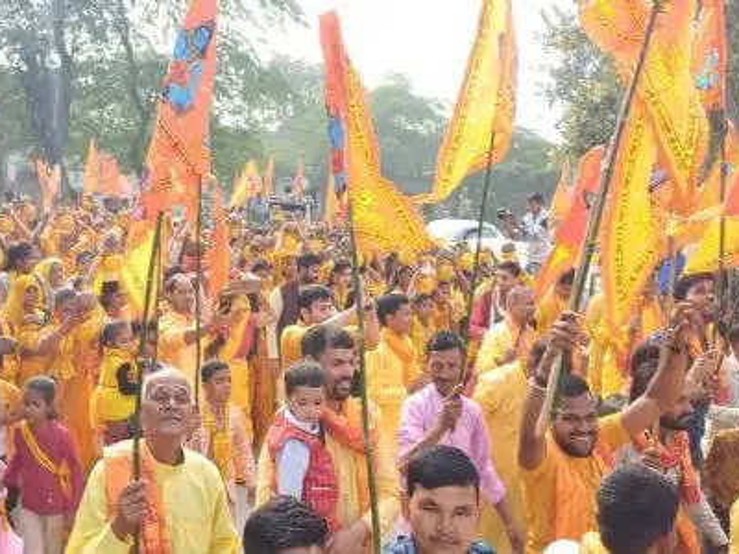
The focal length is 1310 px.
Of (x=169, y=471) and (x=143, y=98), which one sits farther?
(x=143, y=98)

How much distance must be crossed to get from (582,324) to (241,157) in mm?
33326

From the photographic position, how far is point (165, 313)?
7.83 metres

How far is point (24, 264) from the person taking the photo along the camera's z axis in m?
9.49

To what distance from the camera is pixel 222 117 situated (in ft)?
122

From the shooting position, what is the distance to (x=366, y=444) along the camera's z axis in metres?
4.30

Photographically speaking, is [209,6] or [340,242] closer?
[209,6]

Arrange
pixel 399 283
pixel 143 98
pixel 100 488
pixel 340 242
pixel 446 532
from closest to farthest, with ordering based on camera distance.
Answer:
1. pixel 446 532
2. pixel 100 488
3. pixel 399 283
4. pixel 340 242
5. pixel 143 98

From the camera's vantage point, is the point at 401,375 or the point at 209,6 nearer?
the point at 209,6

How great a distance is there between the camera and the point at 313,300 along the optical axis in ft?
26.6

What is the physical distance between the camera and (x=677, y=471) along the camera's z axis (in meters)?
5.00

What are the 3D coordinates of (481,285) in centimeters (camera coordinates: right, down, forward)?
(103, 8, 1224)

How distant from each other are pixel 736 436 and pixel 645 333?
2321 millimetres

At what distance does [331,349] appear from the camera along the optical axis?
541 cm

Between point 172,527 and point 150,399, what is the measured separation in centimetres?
41

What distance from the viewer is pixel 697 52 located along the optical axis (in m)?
6.54

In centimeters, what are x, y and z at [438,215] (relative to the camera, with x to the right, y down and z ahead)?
(277, -248, 5289)

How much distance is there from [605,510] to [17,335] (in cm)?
581

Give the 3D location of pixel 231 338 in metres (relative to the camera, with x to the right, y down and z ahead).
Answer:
(-0.89, 0.40, 8.48)

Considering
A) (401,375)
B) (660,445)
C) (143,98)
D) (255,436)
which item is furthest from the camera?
(143,98)

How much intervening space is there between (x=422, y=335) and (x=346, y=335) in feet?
15.2

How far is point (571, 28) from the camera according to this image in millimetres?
19900

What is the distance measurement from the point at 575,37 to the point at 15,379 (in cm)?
1361
